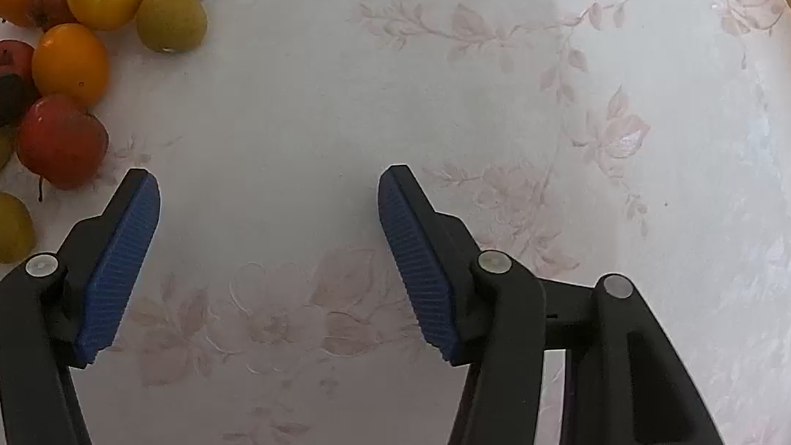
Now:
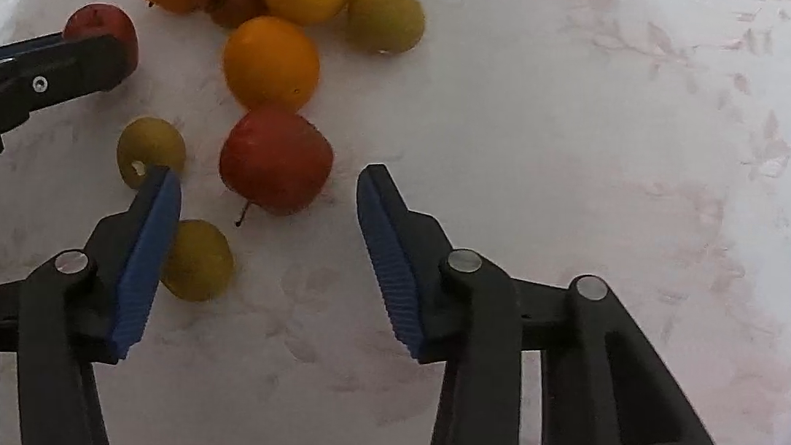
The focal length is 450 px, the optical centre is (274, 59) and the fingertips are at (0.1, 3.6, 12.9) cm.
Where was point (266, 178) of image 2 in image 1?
[49, 157]
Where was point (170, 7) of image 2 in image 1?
[17, 23]
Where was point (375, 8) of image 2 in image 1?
[149, 10]
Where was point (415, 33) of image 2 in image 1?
[190, 31]
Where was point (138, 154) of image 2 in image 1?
out of view
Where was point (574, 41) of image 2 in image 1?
[365, 29]
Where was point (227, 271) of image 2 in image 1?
[26, 238]
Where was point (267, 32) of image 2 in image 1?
[63, 36]
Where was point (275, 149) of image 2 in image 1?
[51, 130]
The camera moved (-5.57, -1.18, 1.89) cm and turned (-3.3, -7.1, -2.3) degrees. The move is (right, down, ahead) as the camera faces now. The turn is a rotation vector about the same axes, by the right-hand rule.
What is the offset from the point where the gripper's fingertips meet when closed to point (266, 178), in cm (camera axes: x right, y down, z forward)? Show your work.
Match in image 1: (49, 157)
Lens distortion: too large to triangulate
Estimated depth ≈ 11.7 cm
Right of the camera = (x − centre x) × depth / focal length = (266 − 274) × 11.7 / 450 = -0.2 cm
Down from the camera = (y − centre y) × depth / focal length = (178 − 59) × 11.7 / 450 = 3.1 cm
Offset = (right, down, depth) − fingertips = (-0.2, 3.1, 11.7) − (0.1, 3.6, 12.9) = (-0.3, -0.5, -1.2) cm
Is that point where the fingertips would close? yes
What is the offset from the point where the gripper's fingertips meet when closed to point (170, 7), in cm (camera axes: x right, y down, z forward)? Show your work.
Match in image 1: (17, 23)
Lens distortion: too large to triangulate
Estimated depth ≈ 18.5 cm
Right of the camera = (x − centre x) × depth / focal length = (170 − 274) × 18.5 / 450 = -4.3 cm
Down from the camera = (y − centre y) × depth / focal length = (7 − 59) × 18.5 / 450 = -2.1 cm
Offset = (right, down, depth) − fingertips = (-4.3, -2.1, 18.5) − (0.1, 3.6, 12.9) = (-4.4, -5.7, 5.6) cm
Is that point where the fingertips would close? no
